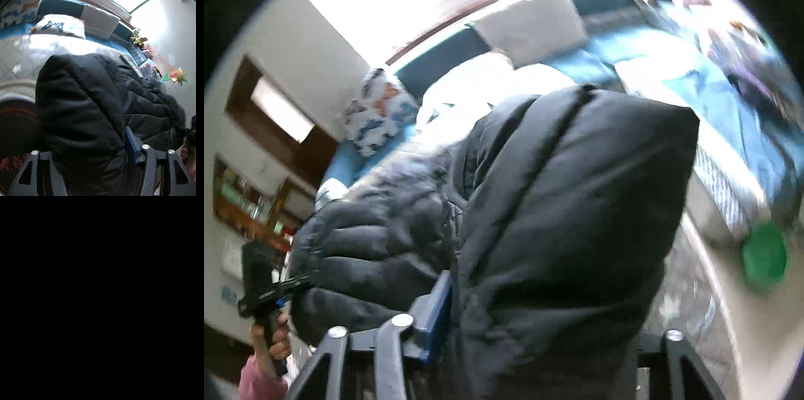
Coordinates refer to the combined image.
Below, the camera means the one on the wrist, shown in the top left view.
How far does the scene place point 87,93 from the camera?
0.075m

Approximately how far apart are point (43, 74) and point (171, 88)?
73.95 inches

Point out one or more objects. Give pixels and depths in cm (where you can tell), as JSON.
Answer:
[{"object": "blue headboard", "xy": [122, 28], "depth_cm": 147.4}, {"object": "black puffer jacket", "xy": [80, 98], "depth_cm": 7.2}, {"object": "grey quilt", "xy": [5, 60]}, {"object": "red-lettered dark rug", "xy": [7, 128]}]

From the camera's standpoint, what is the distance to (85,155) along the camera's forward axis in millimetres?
61

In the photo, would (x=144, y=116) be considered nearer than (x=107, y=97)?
No

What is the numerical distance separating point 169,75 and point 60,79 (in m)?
1.699

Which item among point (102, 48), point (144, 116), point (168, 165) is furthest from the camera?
point (102, 48)

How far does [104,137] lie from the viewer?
6.7cm

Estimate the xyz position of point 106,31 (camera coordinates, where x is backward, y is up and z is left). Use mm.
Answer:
(-1355, 1195, -125)

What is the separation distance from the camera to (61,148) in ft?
0.198

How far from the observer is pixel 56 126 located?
6.5 centimetres

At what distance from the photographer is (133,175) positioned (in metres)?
0.061

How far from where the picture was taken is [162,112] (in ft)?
0.726

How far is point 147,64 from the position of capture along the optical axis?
145.2 cm

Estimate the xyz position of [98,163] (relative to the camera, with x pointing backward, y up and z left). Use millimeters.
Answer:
(-60, -52, 0)

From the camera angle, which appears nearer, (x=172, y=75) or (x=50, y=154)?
(x=50, y=154)

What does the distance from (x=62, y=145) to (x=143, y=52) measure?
2052mm

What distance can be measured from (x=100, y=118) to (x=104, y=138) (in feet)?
0.054
